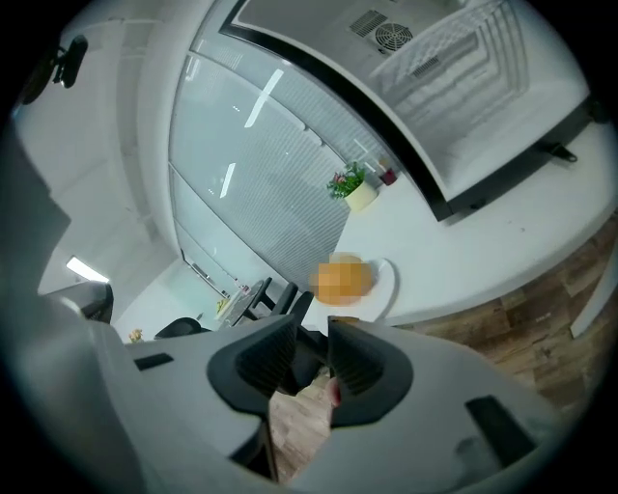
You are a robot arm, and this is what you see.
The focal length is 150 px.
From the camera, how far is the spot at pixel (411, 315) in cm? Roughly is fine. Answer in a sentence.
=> Seen from the camera, the spot at pixel (411, 315) lies at a depth of 13 cm.
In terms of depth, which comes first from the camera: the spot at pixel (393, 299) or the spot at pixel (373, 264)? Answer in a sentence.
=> Measured from the camera, the closer of the spot at pixel (393, 299) and the spot at pixel (373, 264) is the spot at pixel (393, 299).
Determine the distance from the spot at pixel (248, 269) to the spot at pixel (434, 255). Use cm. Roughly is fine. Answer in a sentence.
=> Going straight from the spot at pixel (248, 269) to the spot at pixel (434, 255) covers 171 cm.
